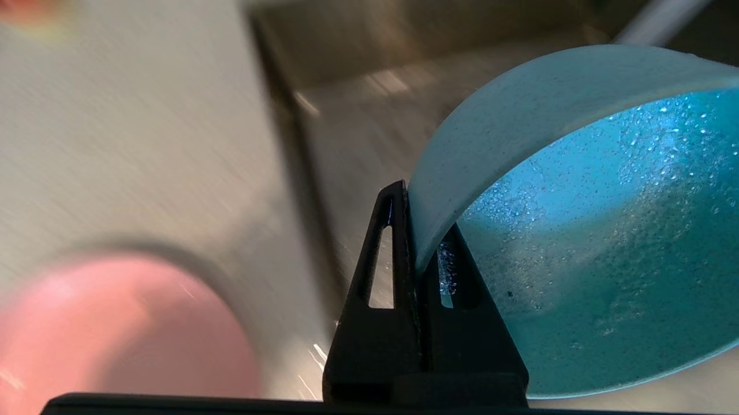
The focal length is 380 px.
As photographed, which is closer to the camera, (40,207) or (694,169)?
(694,169)

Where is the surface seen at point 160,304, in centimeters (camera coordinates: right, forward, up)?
(-14.9, 26.6, -6.5)

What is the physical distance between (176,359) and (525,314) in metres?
0.242

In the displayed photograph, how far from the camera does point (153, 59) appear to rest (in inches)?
12.05

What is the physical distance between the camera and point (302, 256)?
11.34 inches

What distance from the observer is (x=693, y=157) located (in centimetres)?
12.4

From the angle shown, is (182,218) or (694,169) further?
(182,218)

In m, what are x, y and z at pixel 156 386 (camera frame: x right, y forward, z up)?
(-0.153, 0.268, -0.125)

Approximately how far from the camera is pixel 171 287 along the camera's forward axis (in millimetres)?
266

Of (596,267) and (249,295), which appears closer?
(596,267)

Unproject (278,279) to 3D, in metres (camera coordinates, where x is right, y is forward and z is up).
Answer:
(-0.068, 0.283, -0.050)

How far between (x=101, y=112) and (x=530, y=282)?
331 millimetres

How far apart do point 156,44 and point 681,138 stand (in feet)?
1.170

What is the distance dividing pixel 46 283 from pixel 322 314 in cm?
20.0

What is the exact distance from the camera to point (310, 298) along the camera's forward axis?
28.2 centimetres

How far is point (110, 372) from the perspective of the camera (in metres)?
0.268

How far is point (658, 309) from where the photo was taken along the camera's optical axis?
133mm

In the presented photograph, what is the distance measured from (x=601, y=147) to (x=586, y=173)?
0.44 inches

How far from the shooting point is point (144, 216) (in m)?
0.284

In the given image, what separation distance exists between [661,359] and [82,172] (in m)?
0.367

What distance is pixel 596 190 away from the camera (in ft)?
0.475
